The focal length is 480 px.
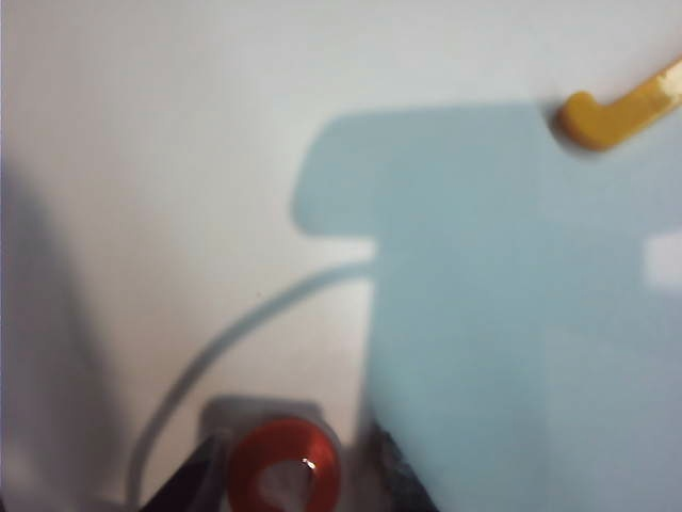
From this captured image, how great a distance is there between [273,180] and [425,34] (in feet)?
0.14

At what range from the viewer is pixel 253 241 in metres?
0.11

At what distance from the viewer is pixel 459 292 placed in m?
0.10

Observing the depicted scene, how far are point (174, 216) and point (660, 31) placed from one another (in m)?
0.11

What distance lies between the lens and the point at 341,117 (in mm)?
104

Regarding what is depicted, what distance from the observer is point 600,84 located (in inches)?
3.60

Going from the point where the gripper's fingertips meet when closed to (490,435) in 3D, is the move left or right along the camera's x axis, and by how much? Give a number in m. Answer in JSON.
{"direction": "right", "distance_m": 0.037}

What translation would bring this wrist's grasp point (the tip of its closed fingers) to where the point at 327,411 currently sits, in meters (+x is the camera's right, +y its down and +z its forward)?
(0.005, -0.003, 0.009)

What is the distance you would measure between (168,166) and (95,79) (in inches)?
1.19

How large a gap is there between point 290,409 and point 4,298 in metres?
0.08

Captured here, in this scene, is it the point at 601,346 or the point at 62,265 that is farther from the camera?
the point at 62,265

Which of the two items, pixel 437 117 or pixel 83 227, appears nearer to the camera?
pixel 437 117

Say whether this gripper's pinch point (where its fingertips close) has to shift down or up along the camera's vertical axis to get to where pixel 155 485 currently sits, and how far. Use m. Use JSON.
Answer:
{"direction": "down", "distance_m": 0.018}

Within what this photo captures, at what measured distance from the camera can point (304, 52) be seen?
106mm

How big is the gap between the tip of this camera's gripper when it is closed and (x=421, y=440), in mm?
24

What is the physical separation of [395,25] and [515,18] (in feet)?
0.08

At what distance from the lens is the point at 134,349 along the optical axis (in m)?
0.12

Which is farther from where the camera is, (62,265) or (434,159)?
(62,265)

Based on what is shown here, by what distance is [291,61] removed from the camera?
107 mm

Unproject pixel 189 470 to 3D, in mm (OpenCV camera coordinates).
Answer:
(-27, 37, 82)

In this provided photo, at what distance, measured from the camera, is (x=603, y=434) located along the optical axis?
0.09 metres

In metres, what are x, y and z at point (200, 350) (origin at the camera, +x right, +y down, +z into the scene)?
(-0.034, 0.022, 0.112)

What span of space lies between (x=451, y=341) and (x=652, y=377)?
0.04 m

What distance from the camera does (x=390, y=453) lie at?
0.09m

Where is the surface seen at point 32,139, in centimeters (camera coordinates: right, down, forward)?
(-8.0, -2.9, 12.4)
